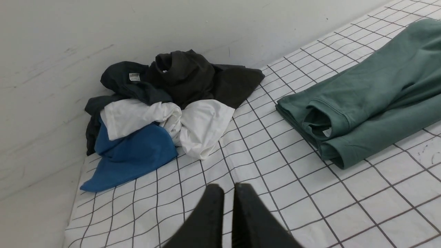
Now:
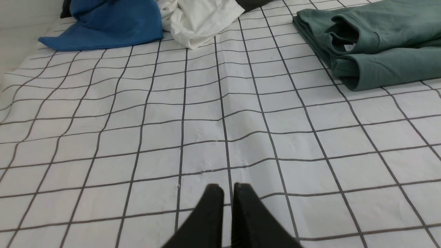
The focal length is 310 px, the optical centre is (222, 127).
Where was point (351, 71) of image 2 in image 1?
[335, 154]
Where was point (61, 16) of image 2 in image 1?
[87, 154]
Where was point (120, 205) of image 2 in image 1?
out of view
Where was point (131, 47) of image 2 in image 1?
[155, 171]
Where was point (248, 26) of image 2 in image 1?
[242, 123]
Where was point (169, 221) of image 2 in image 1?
out of view
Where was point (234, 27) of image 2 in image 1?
[232, 127]
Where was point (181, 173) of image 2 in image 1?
out of view
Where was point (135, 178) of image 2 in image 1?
out of view
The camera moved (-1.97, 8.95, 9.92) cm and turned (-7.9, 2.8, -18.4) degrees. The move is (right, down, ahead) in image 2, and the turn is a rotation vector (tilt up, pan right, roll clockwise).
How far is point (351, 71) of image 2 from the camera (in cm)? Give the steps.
In image 1: (335, 154)
Lens distortion: small
Corrected for the turn = (335, 154) rotated by (7.9, -2.8, 18.4) degrees = (310, 143)
Shift in y = 143 - 71 = 72 px
Pixels from centre = 143 - 127 = 16 px
Depth = (focal length * move down - pixels from centre * move ahead) / shift = (310 * 8.95 - 16 * 9.92) / 72 = (2774.5 - 158.72) / 72 = 2615.78 / 72 = 36.3 cm
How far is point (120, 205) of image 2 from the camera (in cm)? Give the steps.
In image 1: out of view, so can't triangulate
Estimated depth ~ 28.3 cm
